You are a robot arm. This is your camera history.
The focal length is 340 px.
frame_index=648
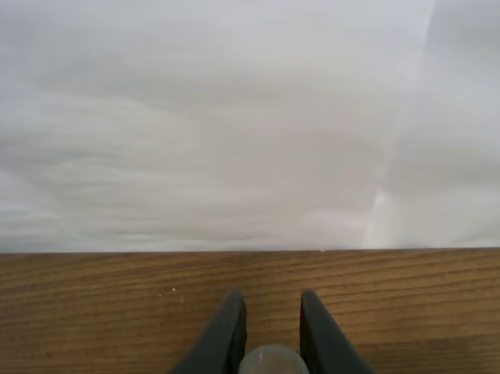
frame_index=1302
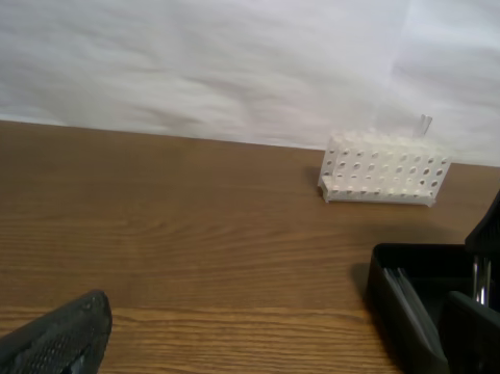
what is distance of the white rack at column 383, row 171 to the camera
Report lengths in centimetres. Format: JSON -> {"result_cm": 47.7}
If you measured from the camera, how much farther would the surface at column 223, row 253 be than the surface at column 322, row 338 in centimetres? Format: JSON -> {"result_cm": 8.2}
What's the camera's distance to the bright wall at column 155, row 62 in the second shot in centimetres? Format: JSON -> {"result_cm": 57.5}
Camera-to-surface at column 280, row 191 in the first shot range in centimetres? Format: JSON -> {"result_cm": 24.2}
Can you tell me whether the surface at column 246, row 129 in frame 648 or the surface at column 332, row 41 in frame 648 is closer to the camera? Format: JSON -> {"result": "surface at column 332, row 41 in frame 648"}
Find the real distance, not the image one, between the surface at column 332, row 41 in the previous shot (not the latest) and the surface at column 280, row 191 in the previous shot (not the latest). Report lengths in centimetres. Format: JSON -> {"result_cm": 10.7}
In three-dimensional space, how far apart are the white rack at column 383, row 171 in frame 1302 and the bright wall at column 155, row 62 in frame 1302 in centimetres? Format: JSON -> {"result_cm": 40.9}
